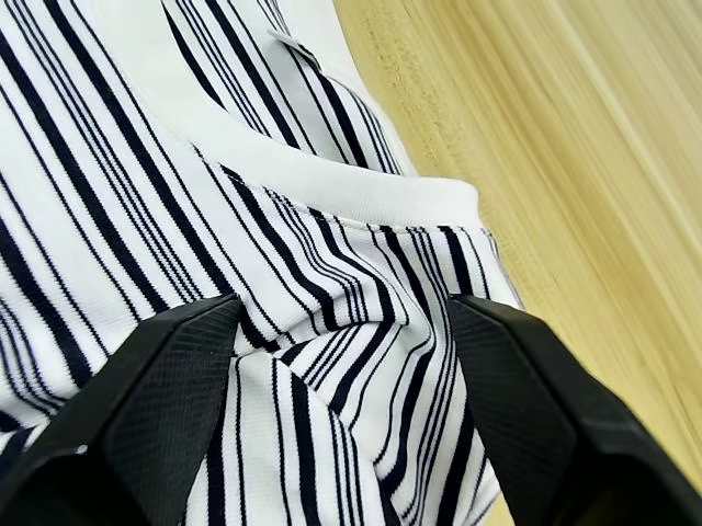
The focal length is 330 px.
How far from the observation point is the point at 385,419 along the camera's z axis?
99 millimetres

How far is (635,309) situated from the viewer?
161 mm

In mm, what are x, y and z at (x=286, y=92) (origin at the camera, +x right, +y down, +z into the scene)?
(-22, -68, 119)

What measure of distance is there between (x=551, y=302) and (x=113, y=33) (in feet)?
0.602

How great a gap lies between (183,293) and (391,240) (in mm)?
66

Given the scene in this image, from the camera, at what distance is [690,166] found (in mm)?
235

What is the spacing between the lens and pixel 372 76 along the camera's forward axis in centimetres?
13.7

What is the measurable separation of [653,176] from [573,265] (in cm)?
11.8

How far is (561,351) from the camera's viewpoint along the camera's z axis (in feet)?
0.206

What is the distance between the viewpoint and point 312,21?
0.130 metres

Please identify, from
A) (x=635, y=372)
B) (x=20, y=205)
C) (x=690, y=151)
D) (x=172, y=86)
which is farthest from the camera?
(x=690, y=151)

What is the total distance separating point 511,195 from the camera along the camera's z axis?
150 mm

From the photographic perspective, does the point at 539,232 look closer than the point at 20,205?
No

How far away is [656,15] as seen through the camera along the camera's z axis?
0.307 meters

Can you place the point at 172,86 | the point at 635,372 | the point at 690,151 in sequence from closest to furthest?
the point at 172,86
the point at 635,372
the point at 690,151

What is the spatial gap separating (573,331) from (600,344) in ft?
0.055

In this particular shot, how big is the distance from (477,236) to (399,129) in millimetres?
55

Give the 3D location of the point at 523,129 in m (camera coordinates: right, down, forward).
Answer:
(0.087, -0.076, 0.166)

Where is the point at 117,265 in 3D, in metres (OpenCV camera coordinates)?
(-0.061, -0.004, 0.087)

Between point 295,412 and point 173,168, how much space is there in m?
0.080

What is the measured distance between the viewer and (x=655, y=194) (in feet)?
0.660

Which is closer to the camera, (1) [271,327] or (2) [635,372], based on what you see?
(1) [271,327]

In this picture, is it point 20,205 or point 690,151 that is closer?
point 20,205
